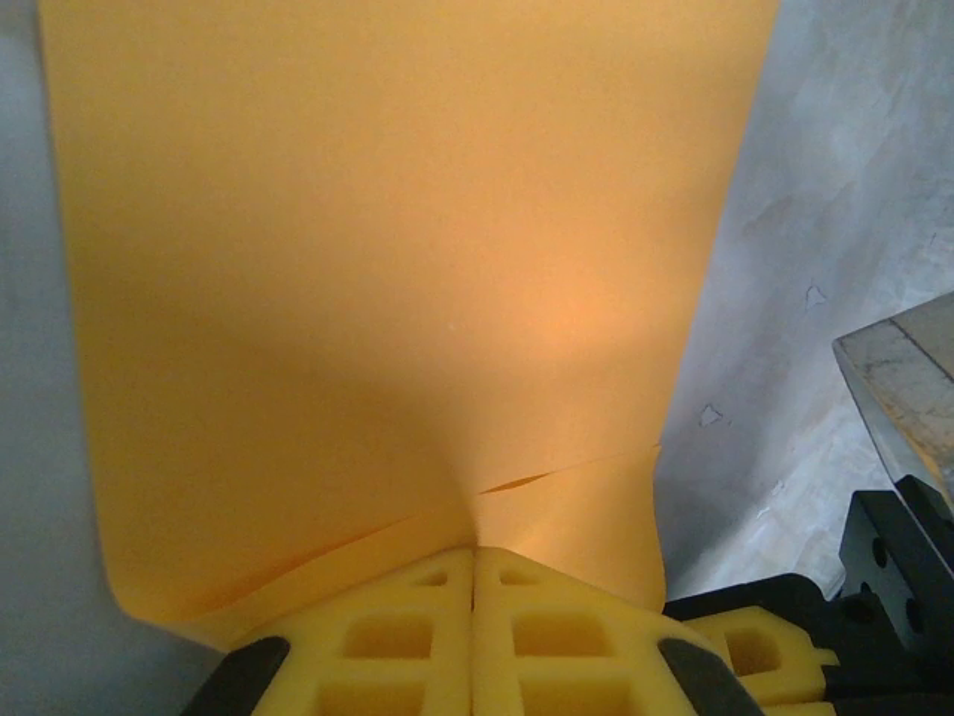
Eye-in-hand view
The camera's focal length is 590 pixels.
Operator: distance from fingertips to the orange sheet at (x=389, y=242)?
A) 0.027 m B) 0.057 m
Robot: B
